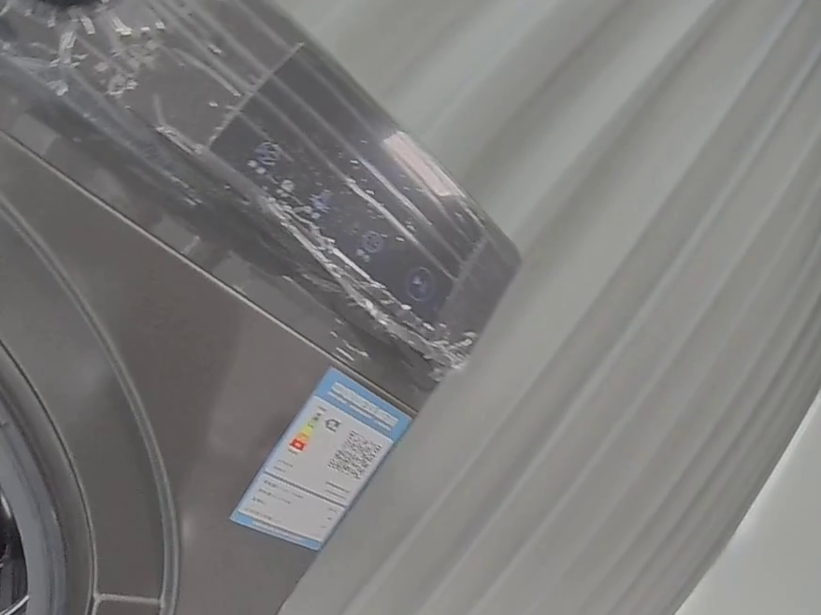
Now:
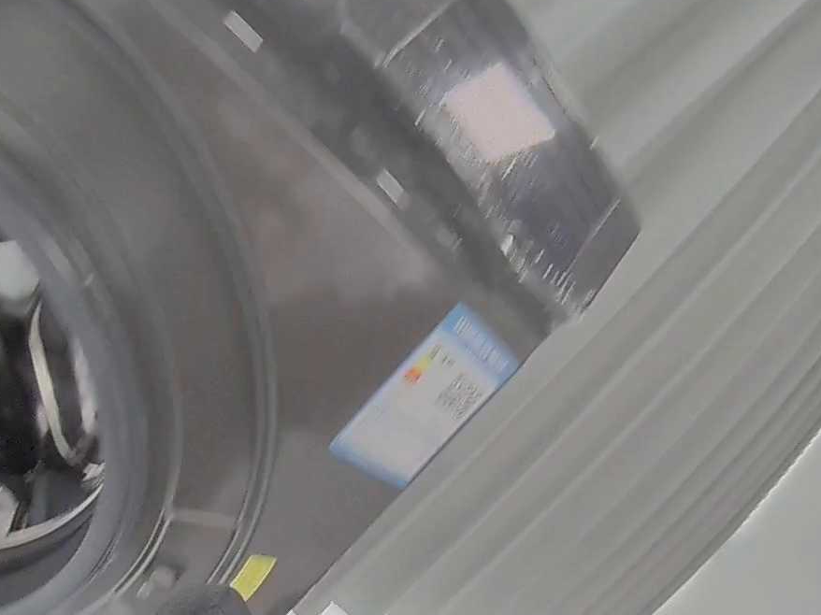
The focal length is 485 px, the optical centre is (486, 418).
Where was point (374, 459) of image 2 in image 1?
[280, 525]
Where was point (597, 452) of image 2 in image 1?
[571, 479]
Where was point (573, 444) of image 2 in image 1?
[545, 474]
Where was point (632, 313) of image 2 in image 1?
[584, 336]
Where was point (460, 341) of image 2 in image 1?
[341, 403]
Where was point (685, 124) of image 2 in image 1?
[609, 142]
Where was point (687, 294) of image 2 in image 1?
[639, 310]
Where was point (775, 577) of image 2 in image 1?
[779, 576]
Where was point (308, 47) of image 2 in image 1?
[132, 151]
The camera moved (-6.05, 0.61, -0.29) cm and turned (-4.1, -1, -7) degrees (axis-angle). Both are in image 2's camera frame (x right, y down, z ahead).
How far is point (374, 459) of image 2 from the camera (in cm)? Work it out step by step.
In image 1: (280, 525)
Lens distortion: too large to triangulate
Depth ≈ 29.0 cm
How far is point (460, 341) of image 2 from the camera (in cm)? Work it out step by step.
In image 1: (341, 403)
Lens distortion: small
Without the rotation = (341, 403) rotated by (4.1, 1, 7) degrees = (354, 351)
Parallax in x = 354 - 460 = -106 px
Pixels from centre = 354 - 486 = -132 px
Depth = (focal length · move right - pixels from centre · move ahead) / parallax = (485 · (-6.05) - (-132) · (-0.29)) / (-106) = (-2934.25 - 38.28) / (-106) = -2972.53 / (-106) = 28.0 cm
